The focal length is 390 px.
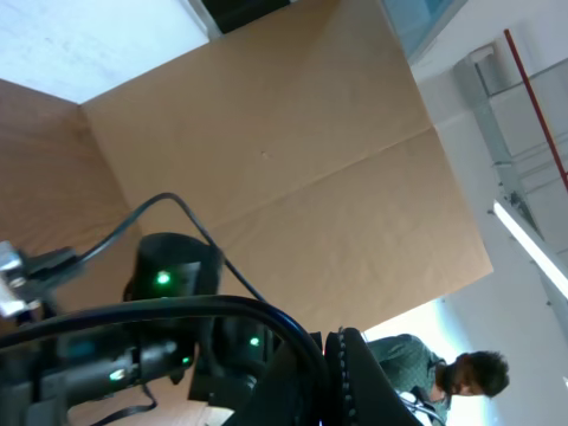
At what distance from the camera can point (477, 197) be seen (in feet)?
11.090

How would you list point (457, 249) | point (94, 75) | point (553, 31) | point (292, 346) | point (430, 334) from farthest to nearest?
point (430, 334) > point (553, 31) > point (457, 249) > point (94, 75) > point (292, 346)

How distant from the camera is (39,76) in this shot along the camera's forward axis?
31.79 inches

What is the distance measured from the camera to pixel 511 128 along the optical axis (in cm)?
315.4

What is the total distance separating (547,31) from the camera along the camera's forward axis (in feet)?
9.066

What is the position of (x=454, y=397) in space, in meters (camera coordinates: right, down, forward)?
(0.711, 0.767, 1.524)

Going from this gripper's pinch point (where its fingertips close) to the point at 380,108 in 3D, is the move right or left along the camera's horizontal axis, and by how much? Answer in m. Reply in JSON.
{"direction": "right", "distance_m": 0.232}

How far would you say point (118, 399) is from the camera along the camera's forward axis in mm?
680

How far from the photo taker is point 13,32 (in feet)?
2.140

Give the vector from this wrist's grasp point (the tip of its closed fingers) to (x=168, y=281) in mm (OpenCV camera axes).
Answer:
(-96, 18, 207)

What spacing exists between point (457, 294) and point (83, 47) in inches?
137.53

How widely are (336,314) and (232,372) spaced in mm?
705

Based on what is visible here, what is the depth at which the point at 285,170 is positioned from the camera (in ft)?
3.199

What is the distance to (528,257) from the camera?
3371 millimetres

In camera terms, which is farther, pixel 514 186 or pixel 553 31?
pixel 514 186

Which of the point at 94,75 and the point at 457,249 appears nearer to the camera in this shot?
the point at 94,75

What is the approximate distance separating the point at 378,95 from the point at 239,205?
44.3 centimetres

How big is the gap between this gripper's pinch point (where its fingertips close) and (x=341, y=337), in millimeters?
12

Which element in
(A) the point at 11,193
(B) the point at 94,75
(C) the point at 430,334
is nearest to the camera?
(A) the point at 11,193

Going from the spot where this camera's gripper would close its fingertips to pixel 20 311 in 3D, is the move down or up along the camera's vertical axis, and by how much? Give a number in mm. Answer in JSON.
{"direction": "down", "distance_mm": 32}

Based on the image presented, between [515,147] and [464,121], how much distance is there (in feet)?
1.631

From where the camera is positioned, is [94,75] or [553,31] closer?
[94,75]

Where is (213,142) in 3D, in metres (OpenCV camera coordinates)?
(-0.172, -0.175, 0.981)

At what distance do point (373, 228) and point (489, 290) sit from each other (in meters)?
3.040

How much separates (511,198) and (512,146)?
1.640 ft

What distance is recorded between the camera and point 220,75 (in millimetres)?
959

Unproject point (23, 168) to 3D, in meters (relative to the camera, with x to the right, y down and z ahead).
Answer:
(-0.450, -0.077, 0.713)
